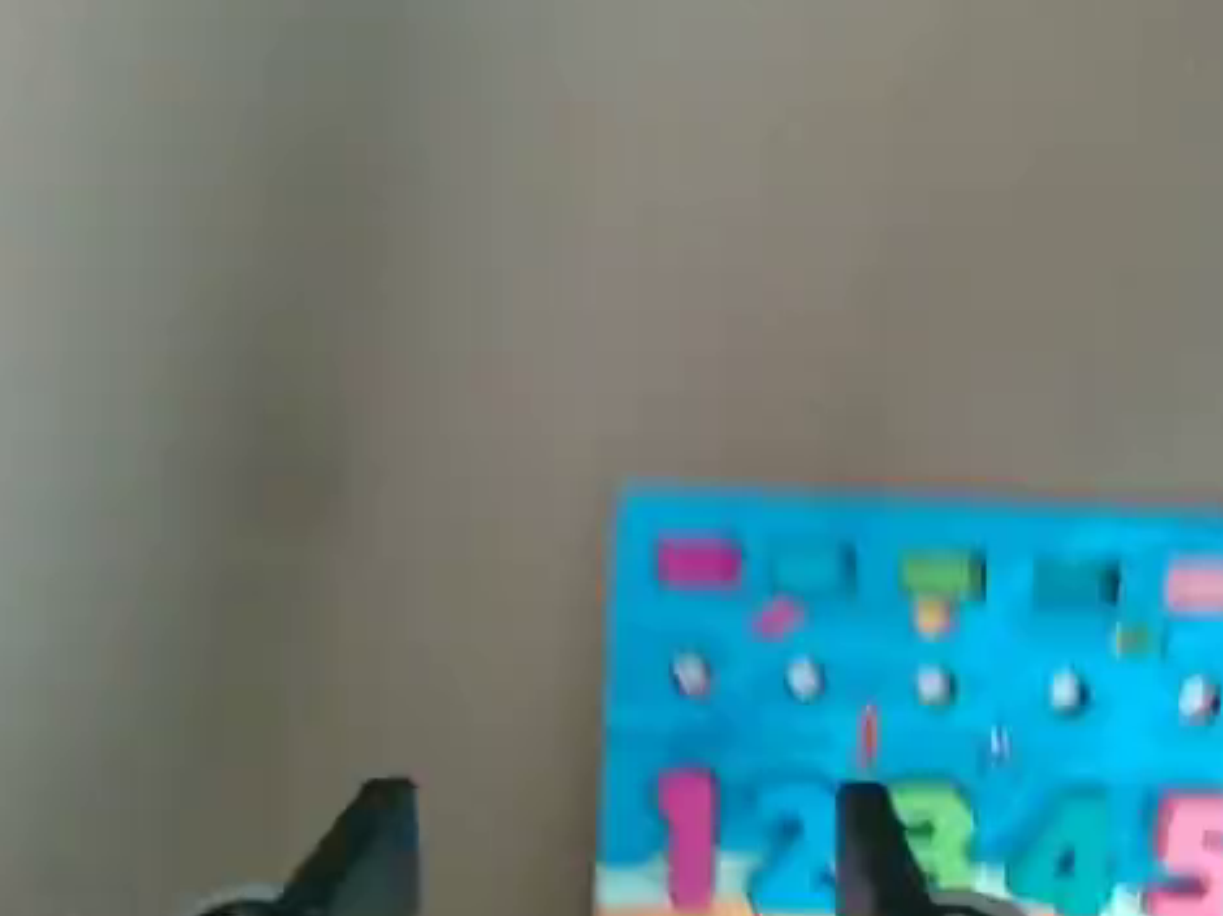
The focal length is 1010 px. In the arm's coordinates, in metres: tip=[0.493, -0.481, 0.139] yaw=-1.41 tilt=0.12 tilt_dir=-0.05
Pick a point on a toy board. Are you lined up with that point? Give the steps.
Toy board: pixel (1208, 724)
Where the gripper would land: (650, 665)
Offset right in the image: about 0.158 m
Offset up in the image: about -0.017 m
Image right, in the arm's axes = (cos(yaw), sin(yaw)) = (cos(-1.41), sin(-1.41)) = (0.160, -0.987)
Image up, in the arm's axes = (-sin(yaw), cos(yaw)) = (0.987, 0.160)
Move = offset right * image right + offset up * image up = 0.158 * (0.160, -0.987) + (-0.017) * (0.987, 0.160) = (0.009, -0.159) m
Goal = tip + move = (0.493, -0.481) + (0.009, -0.159) = (0.502, -0.640) m
Distance to move = sqrt(0.009^2 + (-0.159)^2) = 0.159 m
Lined up (within 0.02 m)? 0.159 >= 0.02, so no
